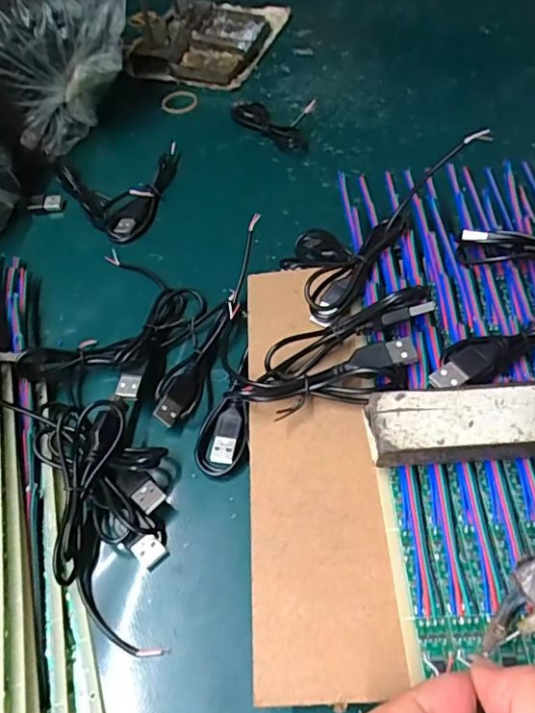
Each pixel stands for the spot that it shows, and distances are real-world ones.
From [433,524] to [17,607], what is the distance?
6.93 inches

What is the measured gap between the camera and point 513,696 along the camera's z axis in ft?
0.49

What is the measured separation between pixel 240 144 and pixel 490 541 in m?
0.36

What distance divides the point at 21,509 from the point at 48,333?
12.4 centimetres

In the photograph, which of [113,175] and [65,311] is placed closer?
[65,311]

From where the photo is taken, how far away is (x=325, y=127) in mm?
450

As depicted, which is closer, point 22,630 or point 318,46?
point 22,630

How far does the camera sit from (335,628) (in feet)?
0.64

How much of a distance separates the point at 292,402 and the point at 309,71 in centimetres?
38.8

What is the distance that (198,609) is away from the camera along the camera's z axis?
236mm

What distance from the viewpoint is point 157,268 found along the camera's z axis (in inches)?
14.36

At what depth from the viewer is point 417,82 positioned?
0.47 m

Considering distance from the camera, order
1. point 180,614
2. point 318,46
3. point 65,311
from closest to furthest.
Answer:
point 180,614, point 65,311, point 318,46

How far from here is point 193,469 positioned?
0.27 m

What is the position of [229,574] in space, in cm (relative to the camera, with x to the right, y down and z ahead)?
(-1.7, 9.9, 24.3)

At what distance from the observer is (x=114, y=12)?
1.386 feet

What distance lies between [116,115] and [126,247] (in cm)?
17.8

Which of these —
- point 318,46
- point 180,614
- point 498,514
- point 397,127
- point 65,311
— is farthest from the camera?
point 318,46

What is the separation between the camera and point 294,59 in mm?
520

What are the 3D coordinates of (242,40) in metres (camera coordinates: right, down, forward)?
(-0.024, -0.308, 0.523)

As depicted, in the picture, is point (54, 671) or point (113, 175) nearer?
point (54, 671)

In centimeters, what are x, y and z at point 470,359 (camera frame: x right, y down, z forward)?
(8.9, 0.1, 23.5)

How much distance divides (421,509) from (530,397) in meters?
0.06
